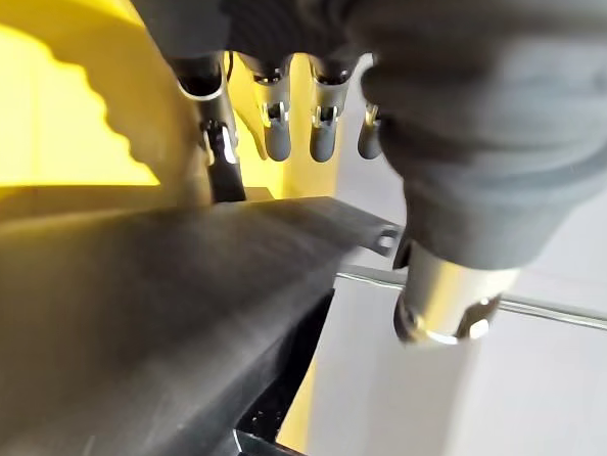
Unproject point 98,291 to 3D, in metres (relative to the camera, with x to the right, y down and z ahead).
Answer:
(-0.047, 0.014, 0.073)

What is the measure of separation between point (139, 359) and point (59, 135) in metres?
0.088

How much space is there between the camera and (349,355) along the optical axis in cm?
68.0

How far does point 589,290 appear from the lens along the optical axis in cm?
56.1

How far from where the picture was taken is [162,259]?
85mm

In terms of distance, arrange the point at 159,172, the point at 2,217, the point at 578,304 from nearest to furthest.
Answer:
1. the point at 2,217
2. the point at 159,172
3. the point at 578,304

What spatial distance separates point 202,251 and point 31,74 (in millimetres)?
77

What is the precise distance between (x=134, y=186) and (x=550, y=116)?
13.1cm

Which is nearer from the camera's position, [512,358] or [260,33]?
[260,33]

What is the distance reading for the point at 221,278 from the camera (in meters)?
0.086

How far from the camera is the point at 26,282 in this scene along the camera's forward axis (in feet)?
0.230

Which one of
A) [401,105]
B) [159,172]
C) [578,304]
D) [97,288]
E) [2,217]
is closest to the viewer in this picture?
[401,105]

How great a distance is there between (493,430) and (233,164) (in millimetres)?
807

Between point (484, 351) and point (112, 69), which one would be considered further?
point (484, 351)

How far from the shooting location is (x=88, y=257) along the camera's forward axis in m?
0.081

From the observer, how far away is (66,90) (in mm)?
108

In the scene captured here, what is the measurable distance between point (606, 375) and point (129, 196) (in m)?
0.856

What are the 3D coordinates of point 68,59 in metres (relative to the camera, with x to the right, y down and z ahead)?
(-0.078, -0.056, 0.106)

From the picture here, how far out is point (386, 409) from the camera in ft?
2.247

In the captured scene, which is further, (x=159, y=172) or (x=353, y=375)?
(x=353, y=375)

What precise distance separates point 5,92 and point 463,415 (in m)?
0.833

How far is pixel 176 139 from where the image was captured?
14.0 centimetres

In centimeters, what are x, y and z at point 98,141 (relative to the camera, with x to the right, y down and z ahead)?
(-7.6, -3.2, 11.9)
